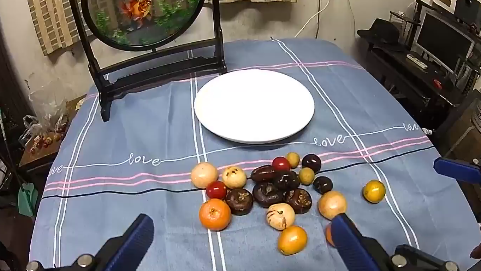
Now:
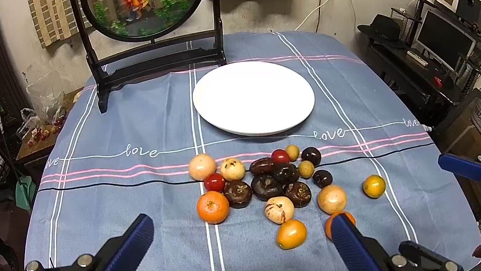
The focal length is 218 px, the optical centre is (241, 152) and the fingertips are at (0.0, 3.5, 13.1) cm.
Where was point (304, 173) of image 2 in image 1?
[305, 180]
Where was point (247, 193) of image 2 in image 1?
[248, 200]
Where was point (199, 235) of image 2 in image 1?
[201, 242]
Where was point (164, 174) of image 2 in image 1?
[167, 182]
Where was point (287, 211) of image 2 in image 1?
[288, 217]
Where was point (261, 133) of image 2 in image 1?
[262, 141]
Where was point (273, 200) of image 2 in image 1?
[274, 207]
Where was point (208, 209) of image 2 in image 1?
[211, 216]
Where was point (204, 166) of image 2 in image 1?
[206, 174]
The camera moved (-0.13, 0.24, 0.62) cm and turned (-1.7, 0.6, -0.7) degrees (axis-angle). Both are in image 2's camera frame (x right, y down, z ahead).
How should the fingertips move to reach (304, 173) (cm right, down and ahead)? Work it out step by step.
Same point in image 1: (305, 180)
Lens distortion: small
With the camera's turn undone = (305, 180) rotated by (1.7, -0.6, 0.7) degrees = (302, 174)
Shift in x = 302 − 304 = -2 px, too small to triangulate
Depth ≈ 33.7 cm
Right of the camera ≈ 10.2 cm
Down from the camera ≈ 3.4 cm
From the fingertips = (right, down, depth) − fingertips = (10.2, 3.4, 33.7) − (0.0, 3.5, 13.1) = (10.2, -0.1, 20.6) cm
If I closed now, would that point be between the fingertips? no
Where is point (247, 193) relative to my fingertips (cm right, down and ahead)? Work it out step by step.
Same point in image 1: (248, 200)
Lens distortion: small
With the camera's turn undone = (248, 200) rotated by (1.7, -0.6, 0.7) degrees = (245, 193)
Shift in x = 245 − 247 = -2 px, too small to triangulate
Depth ≈ 31.9 cm
Right of the camera = (x − centre x) × depth / focal length = (247 − 241) × 31.9 / 218 = 0.9 cm
Down from the camera = (y − centre y) × depth / focal length = (193 − 152) × 31.9 / 218 = 6.0 cm
From the fingertips = (right, down, depth) − fingertips = (0.9, 6.0, 31.9) − (0.0, 3.5, 13.1) = (0.9, 2.5, 18.8) cm
If I closed now, would that point be between the fingertips? no
